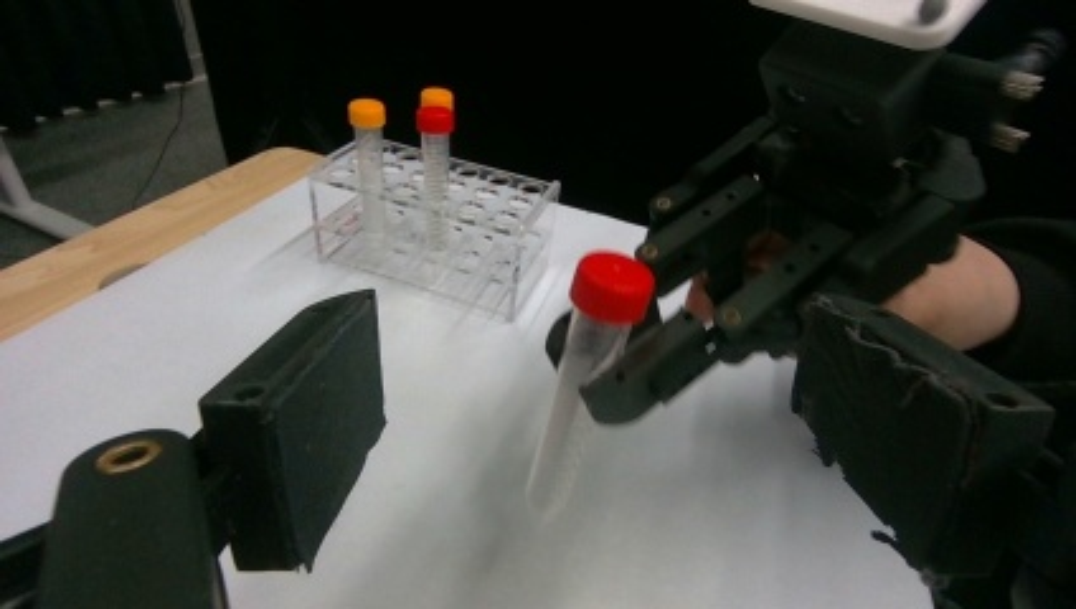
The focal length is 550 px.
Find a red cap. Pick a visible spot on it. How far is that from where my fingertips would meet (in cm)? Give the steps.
Where the fingertips would meet: pixel (584, 342), depth: about 11.4 cm
Red cap: pixel (615, 277), depth: about 14.4 cm
Ahead = object depth - fingertip depth = 14.4 - 11.4 = 3.0 cm
Right of the fingertips: about 1.1 cm
Down from the fingertips: about -1.5 cm
Distance = sqrt(ahead^2 + right^2 + down^2) = sqrt(3.0^2 + 1.1^2 + (-1.5)^2) = 3.5 cm
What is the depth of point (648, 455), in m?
0.304
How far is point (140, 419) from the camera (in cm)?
28.0
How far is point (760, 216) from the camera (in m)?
0.194
